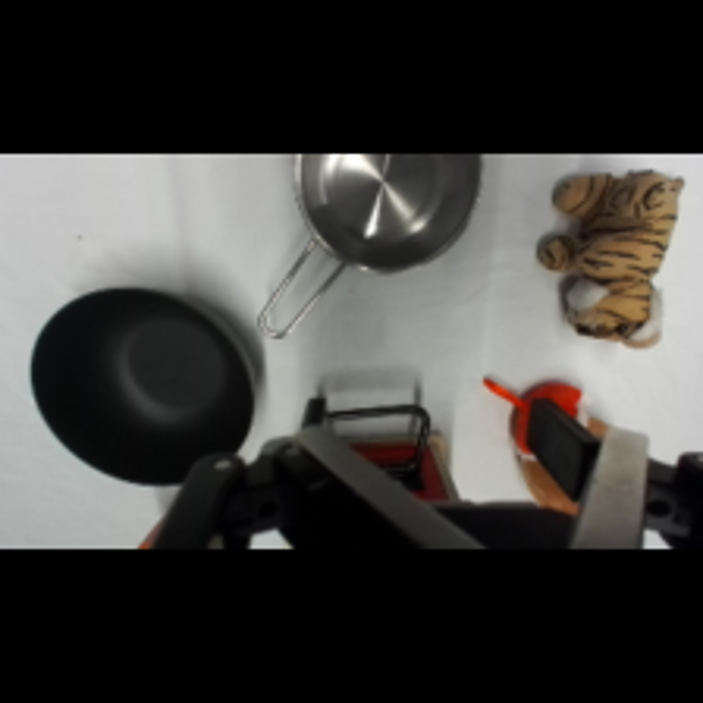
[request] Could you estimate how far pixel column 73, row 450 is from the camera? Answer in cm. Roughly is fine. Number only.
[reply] 34
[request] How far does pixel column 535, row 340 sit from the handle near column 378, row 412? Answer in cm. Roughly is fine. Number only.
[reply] 17
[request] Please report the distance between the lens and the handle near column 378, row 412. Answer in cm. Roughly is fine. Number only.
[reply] 34
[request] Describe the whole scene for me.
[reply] Several items are spread over a white surface, including a round black vessel, a shiny metal pan and a tiger plush. Nearer the bottom are a red item with a dark wire loop and a small red-orange item with a thin handle. Dark gripper parts cover some of the view along the bottom edge.
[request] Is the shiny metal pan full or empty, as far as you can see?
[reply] It looks empty.
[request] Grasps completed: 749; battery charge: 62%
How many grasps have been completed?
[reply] 749 grasps
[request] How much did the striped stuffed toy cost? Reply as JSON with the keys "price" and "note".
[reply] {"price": null, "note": "The price can't be told from the photo."}
